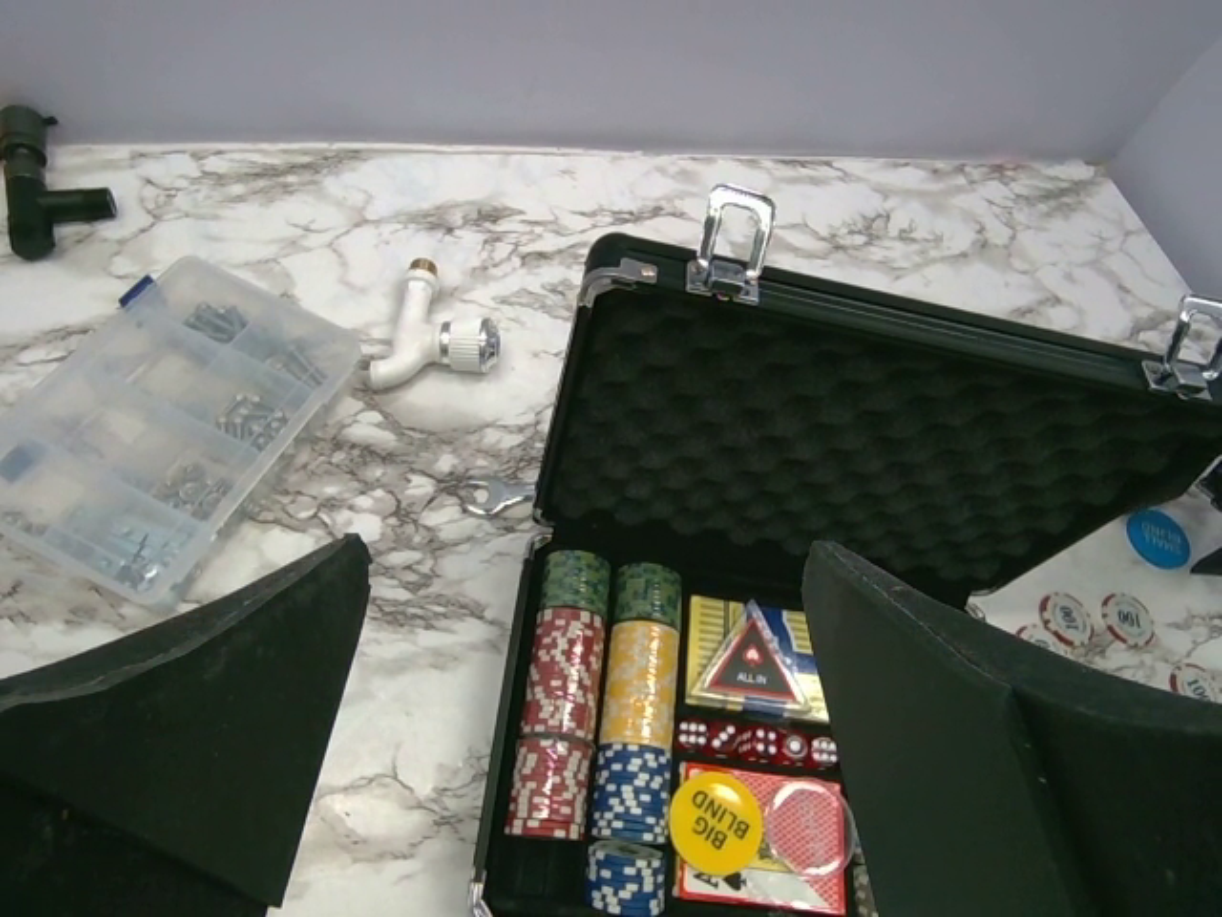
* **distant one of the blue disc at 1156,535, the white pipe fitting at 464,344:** The blue disc.
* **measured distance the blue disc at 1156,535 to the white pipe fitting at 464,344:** 551 millimetres.
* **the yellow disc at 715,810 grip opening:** 49 millimetres.
